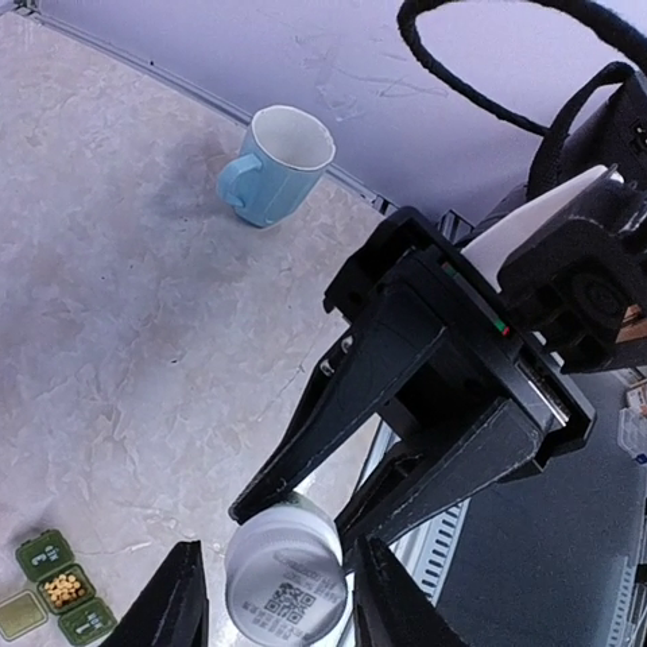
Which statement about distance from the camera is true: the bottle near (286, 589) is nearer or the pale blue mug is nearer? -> the bottle is nearer
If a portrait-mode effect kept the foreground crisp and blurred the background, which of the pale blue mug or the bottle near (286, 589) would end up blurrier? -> the pale blue mug
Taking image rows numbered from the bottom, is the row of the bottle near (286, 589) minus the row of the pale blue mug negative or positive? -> negative
